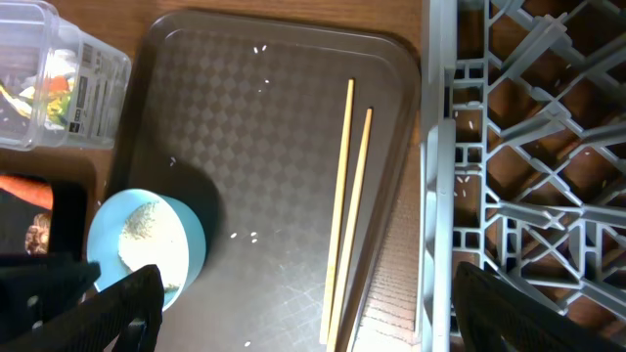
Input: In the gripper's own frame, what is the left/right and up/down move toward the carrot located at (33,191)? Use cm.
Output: left: 32.5 cm, down: 9.9 cm
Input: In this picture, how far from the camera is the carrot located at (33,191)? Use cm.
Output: 36.7 cm
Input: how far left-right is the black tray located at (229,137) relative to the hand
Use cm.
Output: left: 8.4 cm
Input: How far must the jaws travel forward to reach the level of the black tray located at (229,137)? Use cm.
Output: 23.7 cm
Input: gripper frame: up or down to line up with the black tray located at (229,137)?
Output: down
